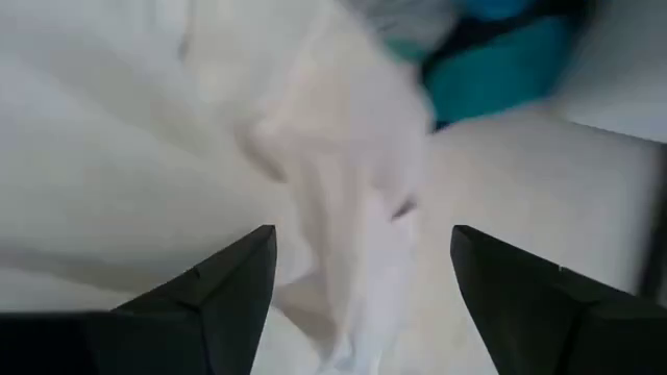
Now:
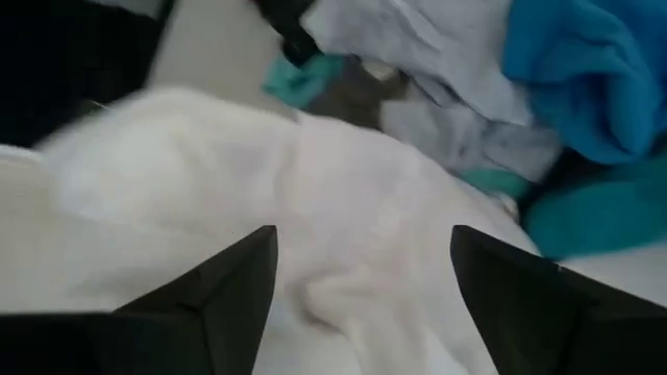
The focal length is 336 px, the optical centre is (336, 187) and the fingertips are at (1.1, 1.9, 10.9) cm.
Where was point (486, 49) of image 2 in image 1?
out of view
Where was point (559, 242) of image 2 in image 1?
[454, 106]
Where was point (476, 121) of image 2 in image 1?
out of view
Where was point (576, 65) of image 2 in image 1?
out of view
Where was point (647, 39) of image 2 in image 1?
out of view
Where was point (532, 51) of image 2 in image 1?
out of view
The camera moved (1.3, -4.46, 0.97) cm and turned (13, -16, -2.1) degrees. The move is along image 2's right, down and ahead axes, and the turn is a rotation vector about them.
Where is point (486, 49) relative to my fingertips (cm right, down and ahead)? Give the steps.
Match in image 1: out of view, so can't triangulate
Estimated depth ≈ 24.9 cm
Right of the camera = (x - centre x) × depth / focal length = (486 - 336) × 24.9 / 336 = 11.1 cm
Down from the camera = (y - centre y) × depth / focal length = (49 - 187) × 24.9 / 336 = -10.2 cm
From the fingertips = (right, down, depth) - fingertips = (11.1, -10.2, 24.9) - (1.1, 1.9, 10.9) = (10.0, -12.1, 14.0) cm
Between the fingers? no
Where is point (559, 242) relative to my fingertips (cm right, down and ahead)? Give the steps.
Match in image 1: (454, 106)
Lens distortion: small
With the camera's turn undone = (454, 106) rotated by (-13, 16, 2.1) degrees = (571, 185)
Parallax in y = 185 - 242 = -57 px
Pixels from centre = 185 - 187 = -2 px
Depth = (focal length × move down - pixels from centre × move ahead) / parallax = (336 × (-4.46) - (-2) × 0.97) / (-57) = (-1498.56 - (-1.94)) / (-57) = -1496.62 / (-57) = 26.3 cm
Right of the camera ≈ 17.7 cm
Down from the camera ≈ 4.4 cm
From the fingertips = (right, down, depth) - fingertips = (17.7, 4.4, 26.3) - (1.1, 1.9, 10.9) = (16.6, 2.5, 15.4) cm
Between the fingers? no
